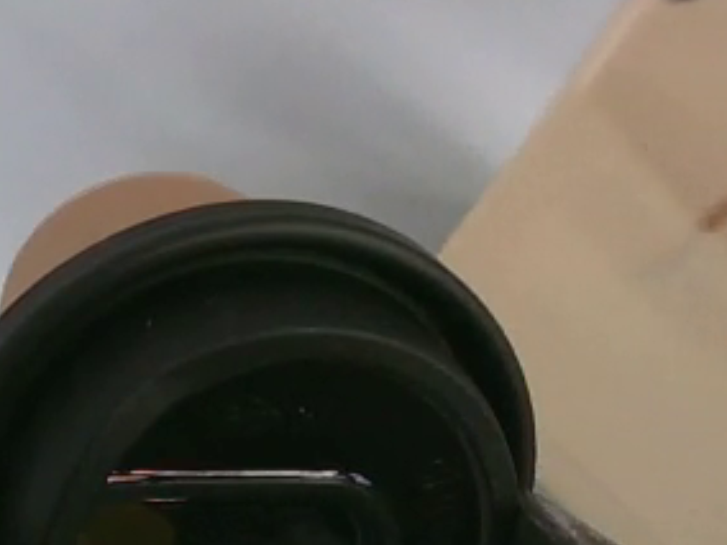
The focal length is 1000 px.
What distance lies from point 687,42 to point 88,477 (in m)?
0.359

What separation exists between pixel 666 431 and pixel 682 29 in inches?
6.18

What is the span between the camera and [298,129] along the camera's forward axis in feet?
1.996

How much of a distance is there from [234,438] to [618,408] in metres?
0.333

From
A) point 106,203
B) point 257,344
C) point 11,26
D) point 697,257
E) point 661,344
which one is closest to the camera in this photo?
point 257,344

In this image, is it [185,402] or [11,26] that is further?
[11,26]

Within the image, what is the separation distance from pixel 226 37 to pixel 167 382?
0.535 metres

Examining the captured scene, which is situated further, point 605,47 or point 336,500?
point 605,47

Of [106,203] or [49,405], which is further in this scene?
[106,203]

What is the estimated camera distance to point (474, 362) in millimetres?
148

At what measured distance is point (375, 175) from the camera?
605 millimetres

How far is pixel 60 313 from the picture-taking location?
4.84 inches

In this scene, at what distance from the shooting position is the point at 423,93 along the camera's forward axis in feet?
2.077

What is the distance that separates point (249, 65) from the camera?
61.9cm

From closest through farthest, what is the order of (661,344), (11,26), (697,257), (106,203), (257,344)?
(257,344)
(106,203)
(697,257)
(661,344)
(11,26)

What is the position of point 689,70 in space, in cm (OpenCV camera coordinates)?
(12.8, -7.8, 42.7)

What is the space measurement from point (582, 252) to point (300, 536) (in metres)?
0.258

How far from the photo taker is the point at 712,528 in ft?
1.478

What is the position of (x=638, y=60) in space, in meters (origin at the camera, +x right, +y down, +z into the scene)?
(0.109, -0.083, 0.430)

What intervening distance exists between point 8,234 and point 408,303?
1.503 ft

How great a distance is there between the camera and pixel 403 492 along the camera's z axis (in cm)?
13.6

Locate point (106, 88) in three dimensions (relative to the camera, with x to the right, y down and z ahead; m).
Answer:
(-0.153, -0.108, 0.597)

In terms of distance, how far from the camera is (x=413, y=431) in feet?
0.436
